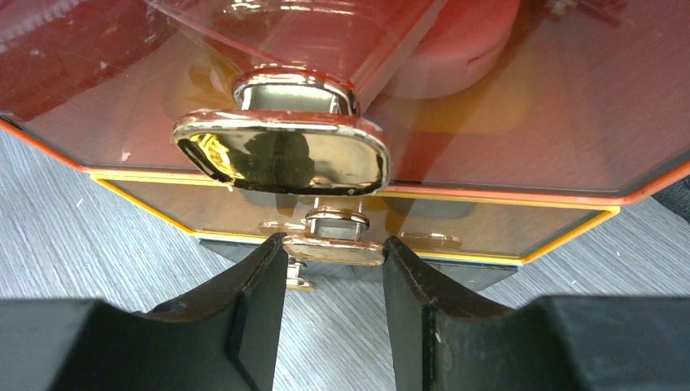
Does the small gold knob located at <334, 248> lie beyond 6 cm of the camera? True or false?
True.
Order the surface at <111, 108> and the surface at <65, 237> by distance to the camera: which is closest?
The surface at <111, 108>.
What's the range from the camera to the surface at <147, 300>, in centimetres?
25.0 cm.
